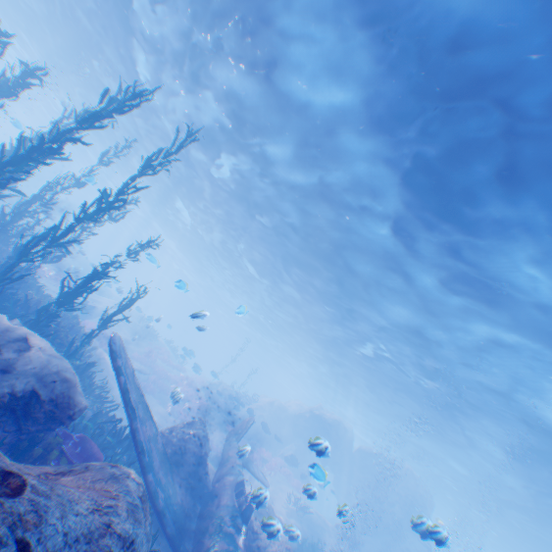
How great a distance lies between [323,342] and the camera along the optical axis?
1176 inches

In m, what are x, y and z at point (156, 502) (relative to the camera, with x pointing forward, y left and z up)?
(7.53, 2.95, -5.59)

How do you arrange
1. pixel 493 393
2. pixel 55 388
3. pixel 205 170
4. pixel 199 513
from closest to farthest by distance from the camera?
pixel 55 388, pixel 199 513, pixel 493 393, pixel 205 170

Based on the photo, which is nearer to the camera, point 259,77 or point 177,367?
point 259,77

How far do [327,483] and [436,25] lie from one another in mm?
44952

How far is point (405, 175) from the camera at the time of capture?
10.9 meters

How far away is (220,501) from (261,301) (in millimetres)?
25948

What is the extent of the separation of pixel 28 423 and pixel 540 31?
12414 millimetres

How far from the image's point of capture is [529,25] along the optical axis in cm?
657

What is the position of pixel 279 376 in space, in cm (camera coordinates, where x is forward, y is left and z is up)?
(6626, -81, -2159)

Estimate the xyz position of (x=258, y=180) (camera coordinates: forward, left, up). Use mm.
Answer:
(17832, 1002, 5336)

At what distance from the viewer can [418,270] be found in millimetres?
13769

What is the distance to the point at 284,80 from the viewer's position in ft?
38.6

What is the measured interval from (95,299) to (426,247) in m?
25.6

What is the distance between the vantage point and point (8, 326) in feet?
18.4

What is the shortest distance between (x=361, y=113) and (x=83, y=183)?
1264 centimetres

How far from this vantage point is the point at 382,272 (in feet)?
51.3

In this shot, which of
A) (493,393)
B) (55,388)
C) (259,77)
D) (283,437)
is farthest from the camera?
(283,437)

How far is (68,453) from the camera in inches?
237

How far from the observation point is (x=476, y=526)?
38360mm

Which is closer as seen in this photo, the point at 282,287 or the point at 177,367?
the point at 282,287

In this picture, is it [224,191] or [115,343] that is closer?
[115,343]

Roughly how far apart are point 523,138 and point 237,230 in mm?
19571
